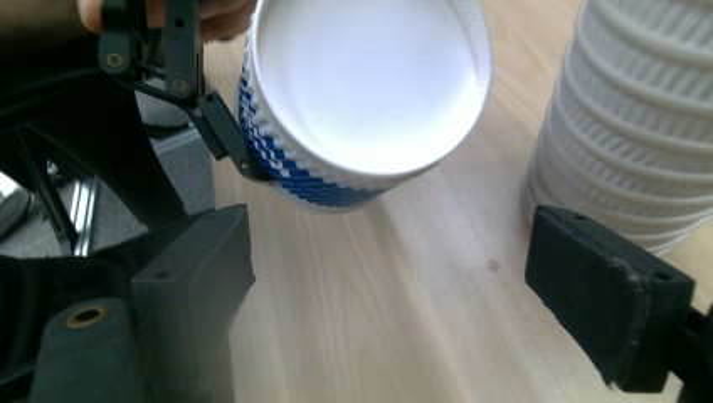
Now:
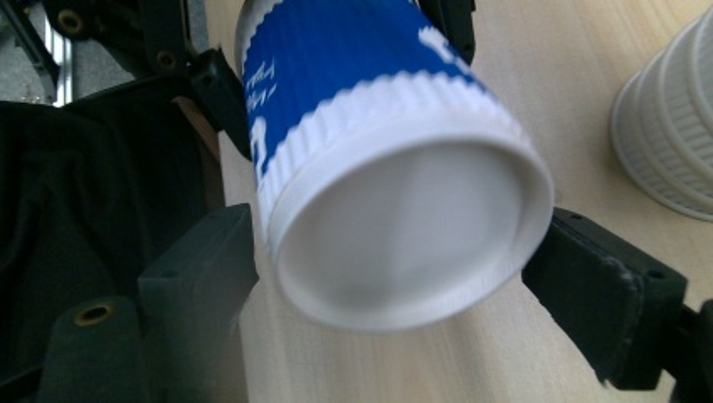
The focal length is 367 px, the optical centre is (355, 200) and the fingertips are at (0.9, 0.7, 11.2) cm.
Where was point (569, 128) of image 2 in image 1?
[493, 212]
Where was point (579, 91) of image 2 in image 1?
[495, 186]
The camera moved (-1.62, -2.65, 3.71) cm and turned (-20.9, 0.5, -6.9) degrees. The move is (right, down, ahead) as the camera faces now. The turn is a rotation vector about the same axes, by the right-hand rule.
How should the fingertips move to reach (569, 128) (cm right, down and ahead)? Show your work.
In image 1: (493, 212)
Lens distortion: small
Without the rotation = (493, 212) rotated by (20.9, -0.5, 6.9) degrees = (502, 92)
Shift in x = 502 - 569 = -67 px
Pixels from centre = 502 - 355 = 147 px
Depth = (focal length × move right - pixels from centre × move ahead) / shift = (367 × (-1.62) - 147 × 3.71) / (-67) = (-594.54 - 545.37) / (-67) = -1139.91 / (-67) = 17.0 cm
Right of the camera = (x - centre x) × depth / focal length = (569 - 355) × 17.0 / 367 = 9.9 cm
Down from the camera = (y - centre y) × depth / focal length = (128 - 200) × 17.0 / 367 = -3.3 cm
Offset = (right, down, depth) - fingertips = (9.9, -3.3, 17.0) - (0.9, 0.7, 11.2) = (9.0, -4.0, 5.8) cm
Between the fingers? no
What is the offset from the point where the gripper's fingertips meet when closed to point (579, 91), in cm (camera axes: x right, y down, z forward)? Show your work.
In image 1: (495, 186)
Lens distortion: small
Without the rotation = (495, 186) rotated by (20.9, -0.5, 6.9) degrees = (511, 63)
Shift in x = 511 - 579 = -68 px
Pixels from centre = 511 - 355 = 156 px
Depth = (focal length × move right - pixels from centre × move ahead) / shift = (367 × (-1.62) - 156 × 3.71) / (-68) = (-594.54 - 578.76) / (-68) = -1173.3 / (-68) = 17.3 cm
Right of the camera = (x - centre x) × depth / focal length = (579 - 355) × 17.3 / 367 = 10.6 cm
Down from the camera = (y - centre y) × depth / focal length = (91 - 200) × 17.3 / 367 = -5.1 cm
Offset = (right, down, depth) - fingertips = (10.6, -5.1, 17.3) - (0.9, 0.7, 11.2) = (9.7, -5.8, 6.1) cm
Between the fingers? no
